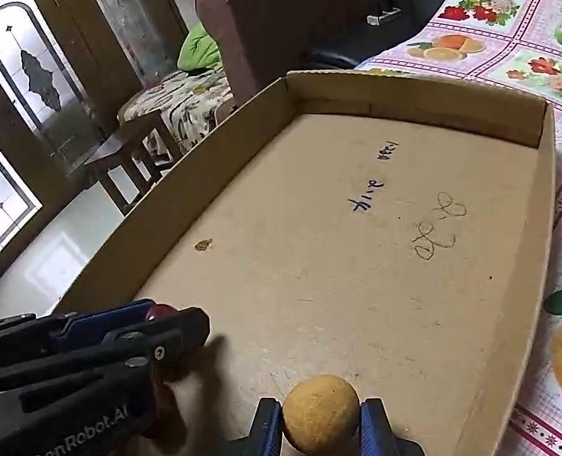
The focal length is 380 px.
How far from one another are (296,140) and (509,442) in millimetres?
243

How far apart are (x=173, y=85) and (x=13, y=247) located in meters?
1.729

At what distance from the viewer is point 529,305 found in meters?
0.107

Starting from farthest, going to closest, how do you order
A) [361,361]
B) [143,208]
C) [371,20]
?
[371,20], [143,208], [361,361]

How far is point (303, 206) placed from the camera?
0.223 m

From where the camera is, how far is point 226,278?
200 millimetres

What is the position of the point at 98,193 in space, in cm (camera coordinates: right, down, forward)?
(-134.6, -31.4, 258.3)

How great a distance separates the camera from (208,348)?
0.562 feet

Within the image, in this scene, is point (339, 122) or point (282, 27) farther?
point (282, 27)

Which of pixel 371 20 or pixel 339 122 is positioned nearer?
pixel 339 122

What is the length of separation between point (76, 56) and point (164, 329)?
3.033m

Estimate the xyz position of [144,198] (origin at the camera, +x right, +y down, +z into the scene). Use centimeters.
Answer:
(-8.3, -2.1, 22.4)

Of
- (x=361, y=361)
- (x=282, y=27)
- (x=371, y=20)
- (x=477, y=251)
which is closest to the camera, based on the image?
(x=361, y=361)

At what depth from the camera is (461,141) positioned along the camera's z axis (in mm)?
230

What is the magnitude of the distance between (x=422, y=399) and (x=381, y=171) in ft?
0.467

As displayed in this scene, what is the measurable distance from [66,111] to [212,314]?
2.990 meters

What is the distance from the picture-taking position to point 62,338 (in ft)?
0.461

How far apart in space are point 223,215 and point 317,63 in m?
1.187

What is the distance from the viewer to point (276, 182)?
0.251 meters

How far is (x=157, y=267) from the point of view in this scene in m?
0.230

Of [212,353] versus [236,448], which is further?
[212,353]

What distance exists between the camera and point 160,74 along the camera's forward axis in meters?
2.965

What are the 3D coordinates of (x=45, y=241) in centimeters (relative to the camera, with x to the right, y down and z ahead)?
(-173.4, 0.6, 242.2)
